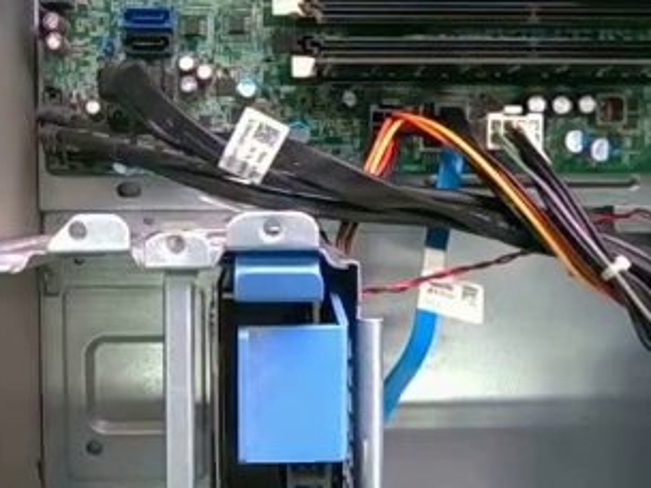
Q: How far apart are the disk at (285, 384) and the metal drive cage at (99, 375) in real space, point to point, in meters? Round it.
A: approximately 0.17 m
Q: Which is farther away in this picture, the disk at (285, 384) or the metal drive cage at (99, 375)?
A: the metal drive cage
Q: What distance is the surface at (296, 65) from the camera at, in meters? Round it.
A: approximately 0.28 m
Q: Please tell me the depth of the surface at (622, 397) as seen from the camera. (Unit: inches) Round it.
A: approximately 13 in
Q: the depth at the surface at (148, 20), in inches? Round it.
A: approximately 11 in
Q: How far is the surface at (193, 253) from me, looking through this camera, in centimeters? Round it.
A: approximately 16 cm
